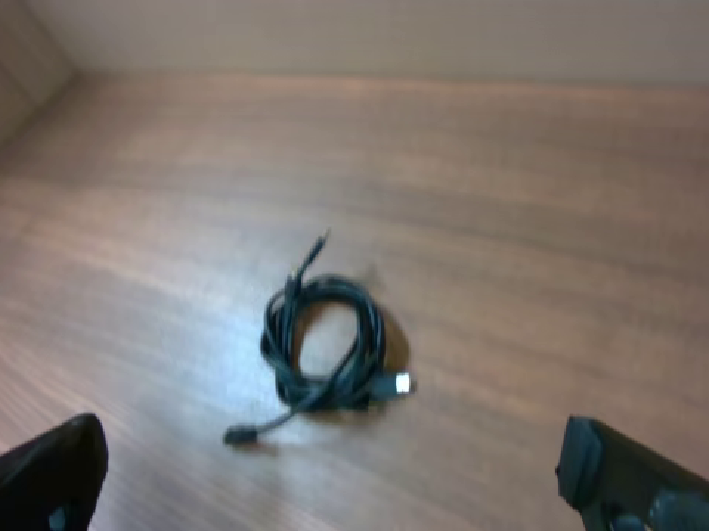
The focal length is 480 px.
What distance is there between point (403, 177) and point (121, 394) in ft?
1.209

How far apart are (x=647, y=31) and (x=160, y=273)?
1.867ft

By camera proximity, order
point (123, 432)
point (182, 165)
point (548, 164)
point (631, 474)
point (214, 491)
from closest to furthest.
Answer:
point (631, 474) < point (214, 491) < point (123, 432) < point (548, 164) < point (182, 165)

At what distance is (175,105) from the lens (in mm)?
757

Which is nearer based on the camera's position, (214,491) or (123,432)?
(214,491)

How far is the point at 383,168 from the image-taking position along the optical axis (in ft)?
1.793

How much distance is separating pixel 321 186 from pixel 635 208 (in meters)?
0.319

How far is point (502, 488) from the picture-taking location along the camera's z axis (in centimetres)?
33.6

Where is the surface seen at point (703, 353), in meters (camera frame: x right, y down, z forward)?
(0.253, 0.064, 0.351)

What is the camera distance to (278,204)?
559 mm

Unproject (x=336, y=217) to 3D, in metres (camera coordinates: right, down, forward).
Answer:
(-0.020, -0.052, 0.524)

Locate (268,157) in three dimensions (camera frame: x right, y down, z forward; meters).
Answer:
(-0.112, -0.140, 0.615)

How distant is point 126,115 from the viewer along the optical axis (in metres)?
0.780

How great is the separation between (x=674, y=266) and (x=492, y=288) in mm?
143

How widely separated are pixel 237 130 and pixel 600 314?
513mm

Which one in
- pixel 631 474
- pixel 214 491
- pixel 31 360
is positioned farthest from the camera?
pixel 31 360

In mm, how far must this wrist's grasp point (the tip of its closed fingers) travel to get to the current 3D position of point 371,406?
309

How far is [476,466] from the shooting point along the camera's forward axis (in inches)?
13.72

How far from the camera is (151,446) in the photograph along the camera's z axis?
1.399ft

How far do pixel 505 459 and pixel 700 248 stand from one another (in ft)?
0.779

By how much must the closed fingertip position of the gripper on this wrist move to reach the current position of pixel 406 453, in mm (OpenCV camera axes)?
(43, 109, 271)

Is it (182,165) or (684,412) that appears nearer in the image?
(684,412)

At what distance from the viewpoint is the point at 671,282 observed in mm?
387

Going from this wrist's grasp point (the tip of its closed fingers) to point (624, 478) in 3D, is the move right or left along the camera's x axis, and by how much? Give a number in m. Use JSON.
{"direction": "right", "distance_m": 0.046}

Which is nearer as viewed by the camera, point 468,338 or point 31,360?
point 468,338

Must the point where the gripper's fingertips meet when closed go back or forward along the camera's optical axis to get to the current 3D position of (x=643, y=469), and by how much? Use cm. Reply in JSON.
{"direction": "back", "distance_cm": 2.2}

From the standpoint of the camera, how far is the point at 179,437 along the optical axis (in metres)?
0.423
